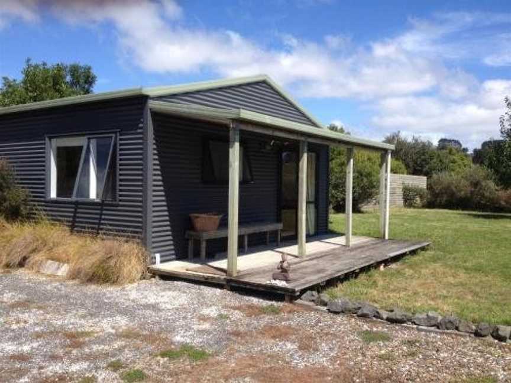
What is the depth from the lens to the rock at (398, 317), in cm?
535.5
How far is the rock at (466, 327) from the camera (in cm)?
503.1
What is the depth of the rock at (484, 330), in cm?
491.0
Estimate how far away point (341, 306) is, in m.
5.719
